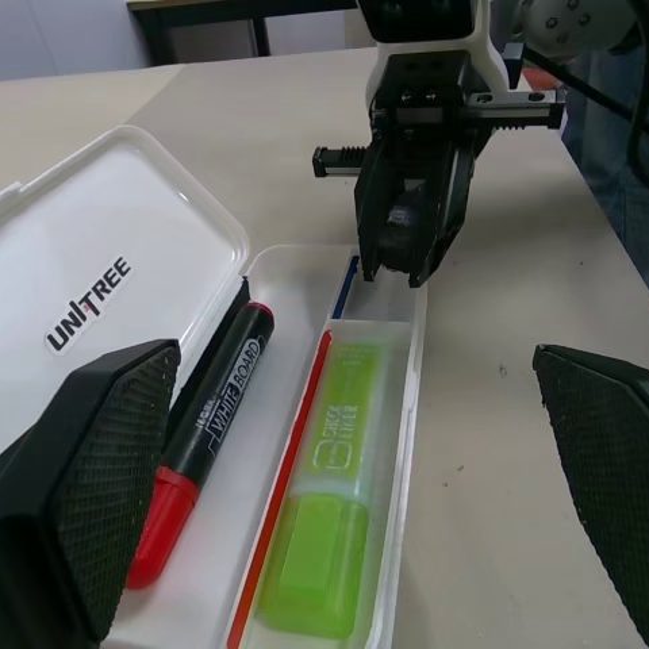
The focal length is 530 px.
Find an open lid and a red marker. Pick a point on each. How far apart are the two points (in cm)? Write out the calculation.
Open lid: at (41, 310), depth ~ 19.4 cm
Red marker: at (198, 431), depth ~ 19.8 cm
Gap in the image plane ~ 7.3 cm
Depth gap = 19.8 - 19.4 = 0.4 cm
Total distance = sqrt(gap in the image plane**2 + depth gap**2) = sqrt(7.3**2 + 0.4**2) = 7.3 cm
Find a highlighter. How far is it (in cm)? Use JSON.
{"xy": [331, 506], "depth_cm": 17.0}
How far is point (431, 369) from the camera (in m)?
0.229
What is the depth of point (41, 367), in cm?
18.7
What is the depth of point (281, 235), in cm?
29.8
